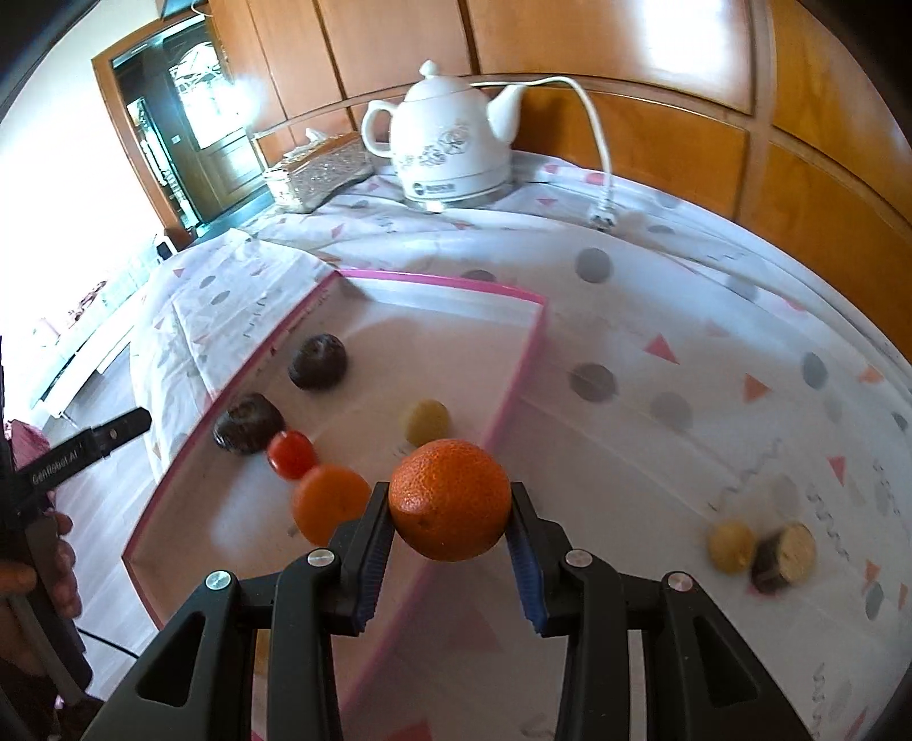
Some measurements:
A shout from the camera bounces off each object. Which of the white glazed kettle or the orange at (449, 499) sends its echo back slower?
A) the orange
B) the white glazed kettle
B
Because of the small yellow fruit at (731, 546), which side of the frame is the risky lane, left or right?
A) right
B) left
A
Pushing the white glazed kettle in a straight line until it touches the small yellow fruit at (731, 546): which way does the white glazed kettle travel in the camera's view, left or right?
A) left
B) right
B
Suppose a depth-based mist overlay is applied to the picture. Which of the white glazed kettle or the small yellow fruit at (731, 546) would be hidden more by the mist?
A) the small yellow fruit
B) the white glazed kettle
B
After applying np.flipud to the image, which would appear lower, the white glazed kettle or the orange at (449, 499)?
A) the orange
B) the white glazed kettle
B
